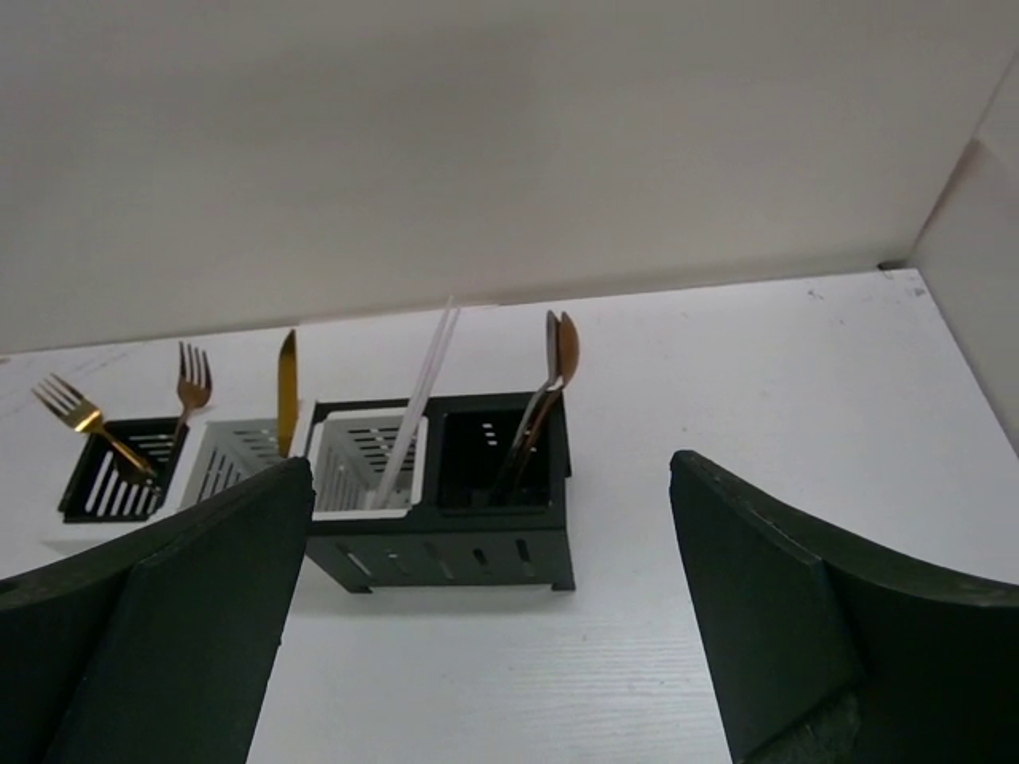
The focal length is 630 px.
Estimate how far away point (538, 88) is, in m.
0.491
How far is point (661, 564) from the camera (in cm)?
50.1
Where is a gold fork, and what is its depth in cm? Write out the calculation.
Position in the image: (54, 393)
Opposite edges: (42, 382), (151, 475)
Size in pixels = sqrt((151 - 42)**2 + (475 - 382)**2) = 143 px
Physical size ~ 10.7 cm
Depth = focal length * physical size / size in pixels = 630 * 10.7 / 143 = 47.1 cm
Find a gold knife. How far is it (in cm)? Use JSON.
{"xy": [288, 354], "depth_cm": 44.7}
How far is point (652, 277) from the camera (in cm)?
67.2
